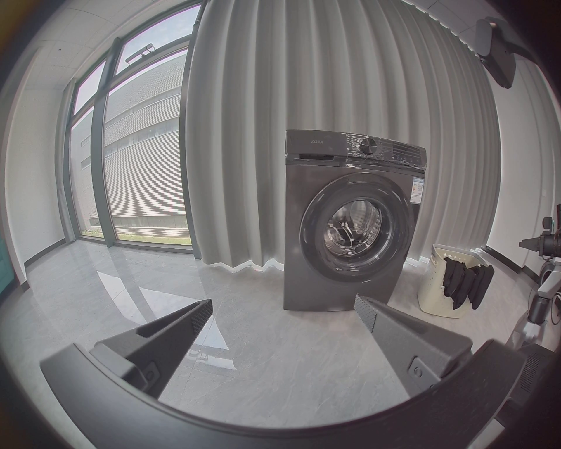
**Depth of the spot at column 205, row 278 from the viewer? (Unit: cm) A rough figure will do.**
about 99 cm

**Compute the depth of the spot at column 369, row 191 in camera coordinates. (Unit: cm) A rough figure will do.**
about 49 cm

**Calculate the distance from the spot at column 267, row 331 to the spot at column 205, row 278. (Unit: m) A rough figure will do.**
about 0.61 m

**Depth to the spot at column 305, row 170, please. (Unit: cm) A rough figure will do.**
about 51 cm

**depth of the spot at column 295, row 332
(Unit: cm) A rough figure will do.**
about 62 cm

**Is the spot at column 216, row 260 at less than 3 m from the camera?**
yep

